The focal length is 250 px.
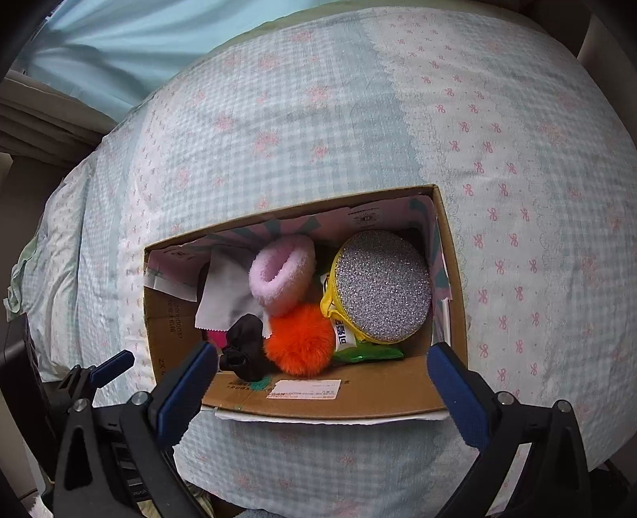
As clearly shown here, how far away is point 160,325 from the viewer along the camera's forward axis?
9.94 inches

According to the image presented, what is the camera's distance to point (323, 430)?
0.255 metres

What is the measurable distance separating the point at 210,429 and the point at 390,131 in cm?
51.3

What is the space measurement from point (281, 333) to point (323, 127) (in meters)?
0.268

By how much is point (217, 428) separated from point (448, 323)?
364 millimetres

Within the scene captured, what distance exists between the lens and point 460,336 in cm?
14.9

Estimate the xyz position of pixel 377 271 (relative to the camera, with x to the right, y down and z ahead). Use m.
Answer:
(0.052, 0.011, 0.217)

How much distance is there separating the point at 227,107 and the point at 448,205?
40.4 cm

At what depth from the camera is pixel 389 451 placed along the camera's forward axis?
0.740ft

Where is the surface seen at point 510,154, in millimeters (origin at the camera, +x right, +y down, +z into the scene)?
(245, -140, 227)

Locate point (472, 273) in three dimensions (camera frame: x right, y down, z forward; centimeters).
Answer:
(16.9, 1.4, 23.5)

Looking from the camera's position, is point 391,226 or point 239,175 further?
point 239,175

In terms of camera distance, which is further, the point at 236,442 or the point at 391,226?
the point at 236,442

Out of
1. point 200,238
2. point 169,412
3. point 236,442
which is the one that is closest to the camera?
point 169,412

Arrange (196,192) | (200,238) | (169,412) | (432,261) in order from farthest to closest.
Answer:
(196,192) → (200,238) → (432,261) → (169,412)

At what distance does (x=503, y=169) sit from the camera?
23.0 centimetres

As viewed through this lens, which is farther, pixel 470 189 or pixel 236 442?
pixel 236 442

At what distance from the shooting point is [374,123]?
0.288 metres

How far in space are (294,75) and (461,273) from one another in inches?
15.57

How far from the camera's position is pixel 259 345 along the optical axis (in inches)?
9.27

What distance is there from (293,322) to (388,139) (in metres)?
0.244

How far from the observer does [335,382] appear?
213 millimetres

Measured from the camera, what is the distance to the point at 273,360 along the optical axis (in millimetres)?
229
